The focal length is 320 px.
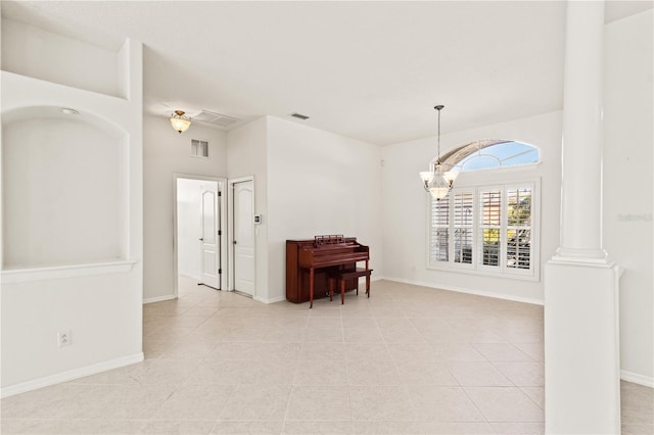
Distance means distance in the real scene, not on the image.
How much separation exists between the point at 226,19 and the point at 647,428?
13.6 ft

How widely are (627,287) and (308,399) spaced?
277 cm

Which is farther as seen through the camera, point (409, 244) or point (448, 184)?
point (409, 244)

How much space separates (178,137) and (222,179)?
3.20ft

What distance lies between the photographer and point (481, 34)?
276 centimetres

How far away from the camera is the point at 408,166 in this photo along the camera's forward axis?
6496 mm

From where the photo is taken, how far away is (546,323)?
1.91 m

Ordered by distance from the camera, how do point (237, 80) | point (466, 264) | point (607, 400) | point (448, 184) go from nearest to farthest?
point (607, 400) → point (237, 80) → point (448, 184) → point (466, 264)

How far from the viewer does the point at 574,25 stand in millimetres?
1926

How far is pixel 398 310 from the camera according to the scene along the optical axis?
4570 mm

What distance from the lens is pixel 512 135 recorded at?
16.9ft

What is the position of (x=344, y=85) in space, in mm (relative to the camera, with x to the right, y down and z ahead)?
(214, -1583, 3820)

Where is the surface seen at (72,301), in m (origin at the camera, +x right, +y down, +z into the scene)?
(-2.11, 0.70, 2.64)

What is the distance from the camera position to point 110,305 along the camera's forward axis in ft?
9.24

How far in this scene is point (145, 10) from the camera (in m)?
2.49

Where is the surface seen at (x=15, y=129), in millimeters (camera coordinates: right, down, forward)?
(-2547, -723, 2613)

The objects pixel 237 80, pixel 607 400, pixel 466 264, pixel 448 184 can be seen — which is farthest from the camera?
pixel 466 264

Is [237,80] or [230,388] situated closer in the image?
[230,388]

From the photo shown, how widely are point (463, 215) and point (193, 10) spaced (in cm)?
503

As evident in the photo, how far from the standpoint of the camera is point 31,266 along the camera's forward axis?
2568 millimetres

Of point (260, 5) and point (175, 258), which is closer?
point (260, 5)

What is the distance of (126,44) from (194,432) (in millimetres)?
3213

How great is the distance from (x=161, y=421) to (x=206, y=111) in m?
4.05
